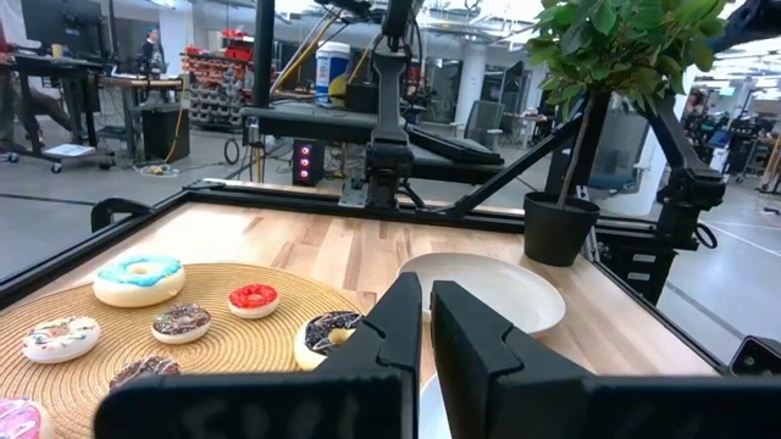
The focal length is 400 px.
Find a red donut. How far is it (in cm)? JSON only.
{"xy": [253, 300], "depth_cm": 43.3}
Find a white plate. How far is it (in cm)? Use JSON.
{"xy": [519, 294], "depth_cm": 53.9}
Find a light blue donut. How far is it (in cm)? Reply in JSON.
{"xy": [112, 273], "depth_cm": 42.7}
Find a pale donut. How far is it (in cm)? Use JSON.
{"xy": [137, 282], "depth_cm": 42.0}
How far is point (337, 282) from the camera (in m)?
0.57
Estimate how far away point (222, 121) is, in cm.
472.1
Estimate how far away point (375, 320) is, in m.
0.08
